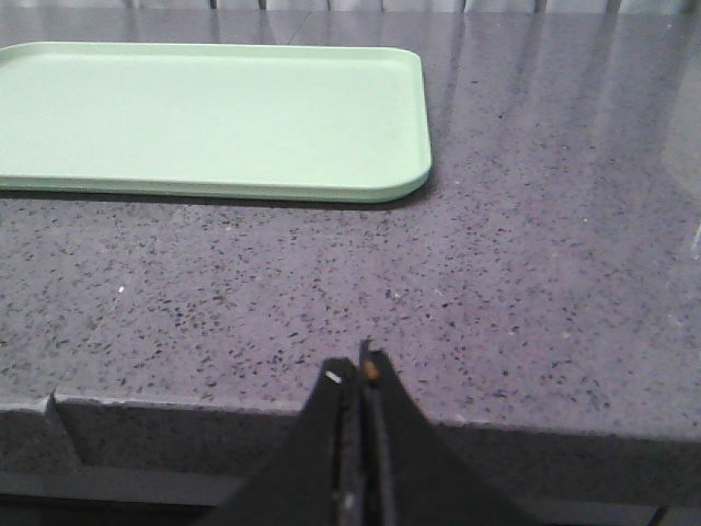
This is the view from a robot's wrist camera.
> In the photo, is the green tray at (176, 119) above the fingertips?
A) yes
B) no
A
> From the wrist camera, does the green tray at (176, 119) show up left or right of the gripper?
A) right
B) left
B
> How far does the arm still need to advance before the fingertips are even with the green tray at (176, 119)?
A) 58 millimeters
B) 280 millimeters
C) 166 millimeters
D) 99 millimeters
B
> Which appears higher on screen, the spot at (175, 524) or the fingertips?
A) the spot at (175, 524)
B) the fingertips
B
